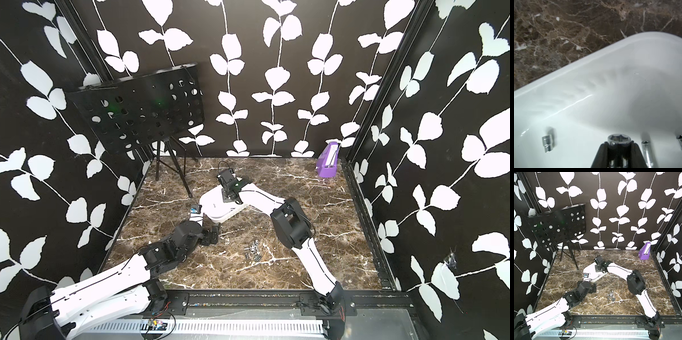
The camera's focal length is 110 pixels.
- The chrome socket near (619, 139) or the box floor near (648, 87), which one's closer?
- the chrome socket
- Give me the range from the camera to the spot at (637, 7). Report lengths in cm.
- 15.8 cm
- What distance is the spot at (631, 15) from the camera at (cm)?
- 15.9 cm
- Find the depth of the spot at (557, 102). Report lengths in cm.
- 14.7 cm
